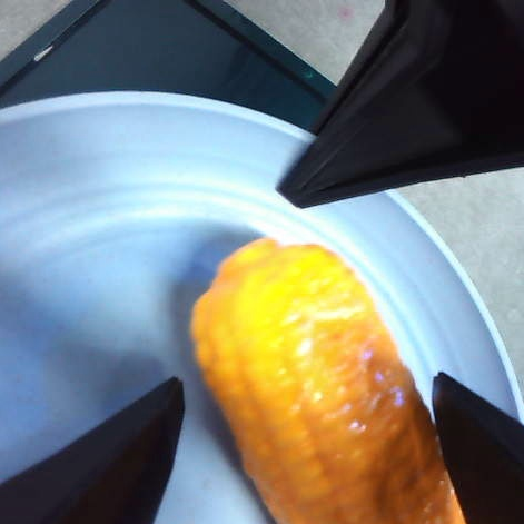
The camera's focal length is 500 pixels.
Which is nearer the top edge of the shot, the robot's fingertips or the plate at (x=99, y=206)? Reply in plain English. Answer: The plate at (x=99, y=206) is nearer the top of the shot than the robot's fingertips.
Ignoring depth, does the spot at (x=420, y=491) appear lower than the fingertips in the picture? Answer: Yes.
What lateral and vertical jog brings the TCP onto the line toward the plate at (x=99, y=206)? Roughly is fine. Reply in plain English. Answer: 67 mm to the left and 33 mm up in the gripper frame.
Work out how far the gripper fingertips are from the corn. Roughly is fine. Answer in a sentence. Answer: That's about 7 mm.
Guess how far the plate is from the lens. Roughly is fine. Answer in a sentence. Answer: The camera is 159 mm from the plate.
